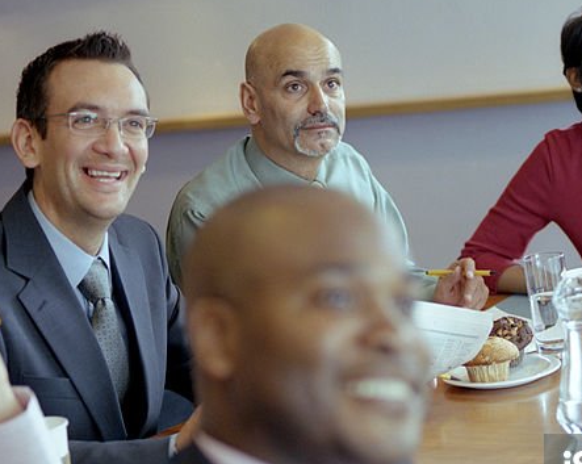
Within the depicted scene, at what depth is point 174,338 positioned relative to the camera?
250 cm

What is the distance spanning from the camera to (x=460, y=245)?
15.8 feet

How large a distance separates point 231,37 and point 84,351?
3.09 metres

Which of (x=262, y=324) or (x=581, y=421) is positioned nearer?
(x=262, y=324)

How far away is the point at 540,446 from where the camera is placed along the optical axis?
175cm

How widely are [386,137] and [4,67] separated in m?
1.78

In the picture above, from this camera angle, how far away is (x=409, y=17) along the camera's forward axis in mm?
4744

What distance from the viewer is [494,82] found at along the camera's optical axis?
15.2ft

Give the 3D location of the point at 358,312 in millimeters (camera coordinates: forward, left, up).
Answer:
(954, -49, -59)

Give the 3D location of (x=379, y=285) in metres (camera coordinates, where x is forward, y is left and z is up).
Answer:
(0.97, -0.07, -0.04)

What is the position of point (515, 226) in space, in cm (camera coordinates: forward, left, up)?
(317, -55, 1)

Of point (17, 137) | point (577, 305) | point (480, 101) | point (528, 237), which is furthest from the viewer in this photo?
point (480, 101)

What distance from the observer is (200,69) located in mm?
5225

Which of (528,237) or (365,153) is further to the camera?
(365,153)

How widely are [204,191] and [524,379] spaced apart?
119 cm

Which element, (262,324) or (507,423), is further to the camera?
(507,423)

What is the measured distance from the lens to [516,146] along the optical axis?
466cm

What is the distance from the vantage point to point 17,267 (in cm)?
218

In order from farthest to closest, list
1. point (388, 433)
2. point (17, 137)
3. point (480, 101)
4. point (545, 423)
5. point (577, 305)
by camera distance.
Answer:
point (480, 101) > point (17, 137) > point (545, 423) > point (577, 305) > point (388, 433)

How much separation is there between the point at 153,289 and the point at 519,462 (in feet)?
3.21

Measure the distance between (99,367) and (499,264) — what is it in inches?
47.5

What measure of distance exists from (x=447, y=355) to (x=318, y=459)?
3.71 ft

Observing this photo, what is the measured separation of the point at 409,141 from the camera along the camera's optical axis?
489 cm
